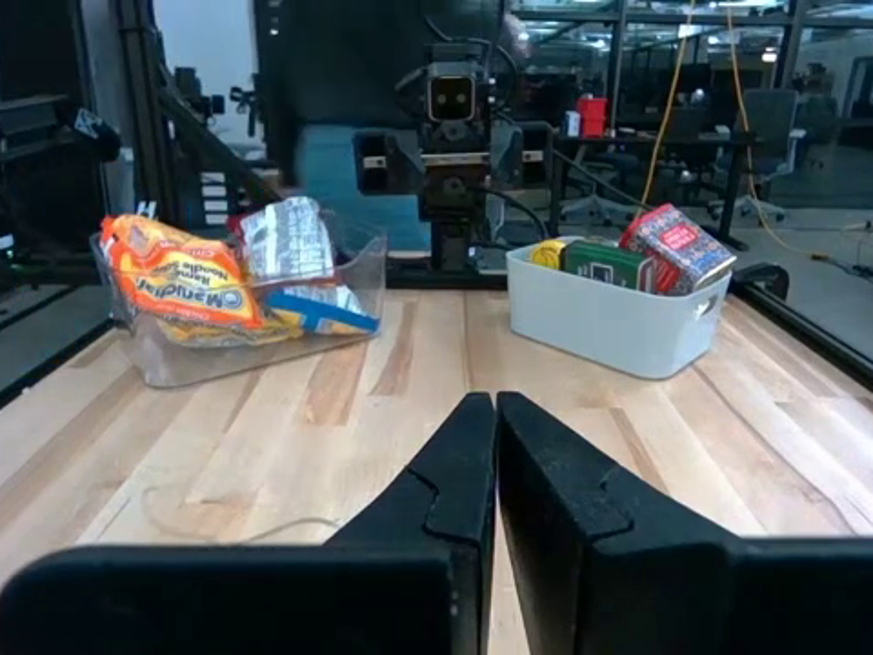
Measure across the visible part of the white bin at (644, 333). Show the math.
Real span ≈ 19.7 cm
Opposite edges: (510, 299), (713, 331)
Span in the image = √((713 − 510)² + (331 − 299)²) = 206 px
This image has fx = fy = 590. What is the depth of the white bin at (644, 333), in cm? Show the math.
Depth = focal length × real span ÷ span in the image = 590 × 19.7 ÷ 206 = 56.4 cm
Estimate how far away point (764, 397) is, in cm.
50.7
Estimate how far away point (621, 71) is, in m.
4.20
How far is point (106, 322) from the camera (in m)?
0.63
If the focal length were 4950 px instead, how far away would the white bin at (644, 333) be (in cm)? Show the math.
Depth = focal length × real span ÷ span in the image = 4950 × 19.7 ÷ 206 = 473.4 cm
